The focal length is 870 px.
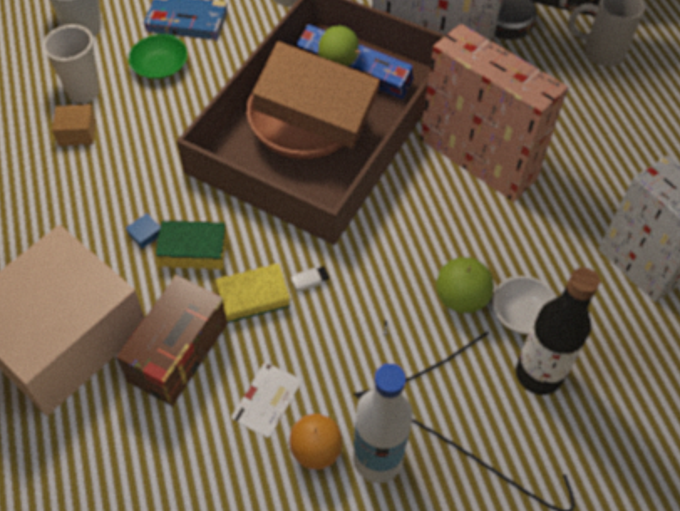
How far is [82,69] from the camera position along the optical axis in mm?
1288

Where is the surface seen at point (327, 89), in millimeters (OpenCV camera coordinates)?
(-18, -233, 1214)

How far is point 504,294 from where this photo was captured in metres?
1.168

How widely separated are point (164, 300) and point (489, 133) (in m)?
0.494

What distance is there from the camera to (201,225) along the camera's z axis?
1192 mm

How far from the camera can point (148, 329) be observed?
105.9 centimetres

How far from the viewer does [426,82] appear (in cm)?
128.5

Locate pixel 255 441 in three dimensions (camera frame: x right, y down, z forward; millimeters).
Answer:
(-104, 227, 1063)

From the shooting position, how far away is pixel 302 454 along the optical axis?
100.9 centimetres

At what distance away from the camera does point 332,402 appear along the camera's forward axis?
109.2 centimetres

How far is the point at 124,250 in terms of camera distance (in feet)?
3.958

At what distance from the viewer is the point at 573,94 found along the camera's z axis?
137.8cm

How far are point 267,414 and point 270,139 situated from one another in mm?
431

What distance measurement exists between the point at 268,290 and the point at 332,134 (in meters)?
0.248

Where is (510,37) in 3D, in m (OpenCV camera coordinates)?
(0.278, -0.357, 1.430)

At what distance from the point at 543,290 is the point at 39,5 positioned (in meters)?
0.977
